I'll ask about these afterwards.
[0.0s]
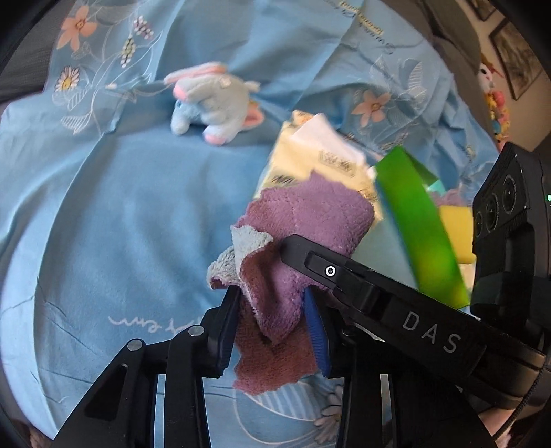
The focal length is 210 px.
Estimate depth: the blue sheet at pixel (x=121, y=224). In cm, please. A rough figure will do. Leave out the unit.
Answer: 14
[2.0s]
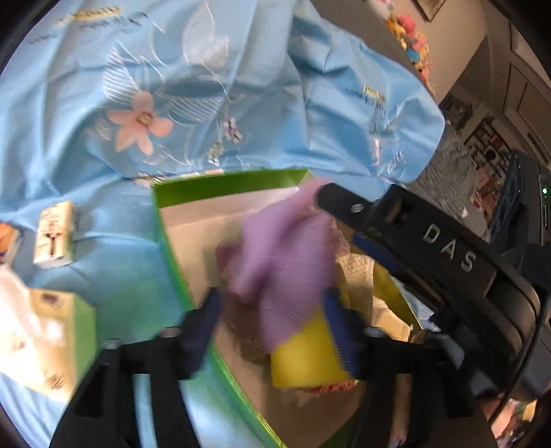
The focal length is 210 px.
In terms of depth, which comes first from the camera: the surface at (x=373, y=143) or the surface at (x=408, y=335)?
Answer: surface at (x=408, y=335)
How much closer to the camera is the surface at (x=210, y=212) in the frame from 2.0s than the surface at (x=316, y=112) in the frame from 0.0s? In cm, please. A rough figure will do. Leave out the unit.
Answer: 10
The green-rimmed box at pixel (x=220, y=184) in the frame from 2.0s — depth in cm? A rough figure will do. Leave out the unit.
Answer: 21
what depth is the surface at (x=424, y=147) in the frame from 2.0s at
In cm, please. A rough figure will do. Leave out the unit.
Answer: 47
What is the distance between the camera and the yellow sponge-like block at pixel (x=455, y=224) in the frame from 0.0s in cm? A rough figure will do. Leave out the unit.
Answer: 25
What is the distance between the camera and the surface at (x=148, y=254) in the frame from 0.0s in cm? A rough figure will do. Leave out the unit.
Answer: 14
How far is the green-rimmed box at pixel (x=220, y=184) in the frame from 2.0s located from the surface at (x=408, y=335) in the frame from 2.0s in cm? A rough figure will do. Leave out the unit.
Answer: 26
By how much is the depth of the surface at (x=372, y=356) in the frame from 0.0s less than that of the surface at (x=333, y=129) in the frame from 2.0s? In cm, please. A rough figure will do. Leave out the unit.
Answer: 34
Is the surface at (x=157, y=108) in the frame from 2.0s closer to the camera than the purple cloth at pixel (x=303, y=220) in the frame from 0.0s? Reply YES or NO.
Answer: NO
